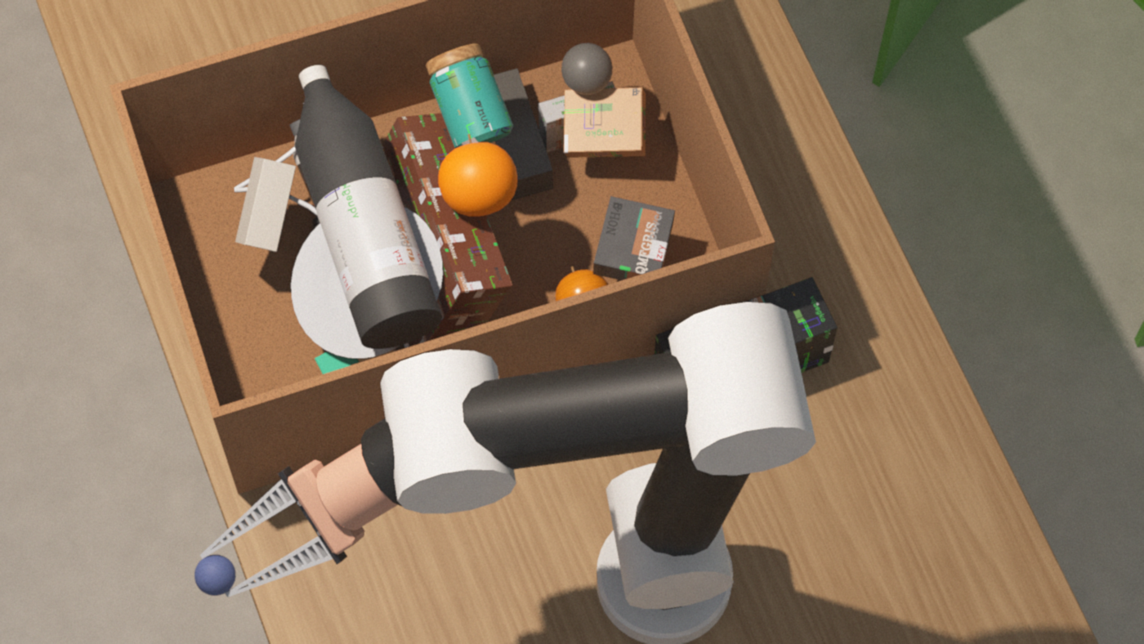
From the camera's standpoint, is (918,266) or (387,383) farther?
(918,266)

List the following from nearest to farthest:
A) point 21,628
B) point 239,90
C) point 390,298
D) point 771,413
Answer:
point 771,413 < point 390,298 < point 239,90 < point 21,628

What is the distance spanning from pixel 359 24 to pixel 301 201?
0.660 ft

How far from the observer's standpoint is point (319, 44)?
9.074ft

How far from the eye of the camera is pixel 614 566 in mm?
2696

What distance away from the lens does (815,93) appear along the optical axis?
2.966m

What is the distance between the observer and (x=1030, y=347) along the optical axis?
3.823 meters

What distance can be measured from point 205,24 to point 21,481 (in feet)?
3.290

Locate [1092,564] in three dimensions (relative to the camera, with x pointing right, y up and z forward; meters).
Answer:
(0.748, -0.348, 3.686)

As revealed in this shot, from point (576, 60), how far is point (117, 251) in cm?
128.6

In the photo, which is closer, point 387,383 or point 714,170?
point 387,383

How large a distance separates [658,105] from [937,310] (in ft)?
3.361

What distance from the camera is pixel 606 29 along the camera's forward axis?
294.8cm

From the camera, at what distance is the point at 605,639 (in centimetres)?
270.0

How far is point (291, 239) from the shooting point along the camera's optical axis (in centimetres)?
288.4

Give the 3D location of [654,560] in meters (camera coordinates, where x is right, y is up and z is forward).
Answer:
(0.082, -0.234, 2.527)

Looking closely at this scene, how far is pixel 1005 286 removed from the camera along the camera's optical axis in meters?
3.864
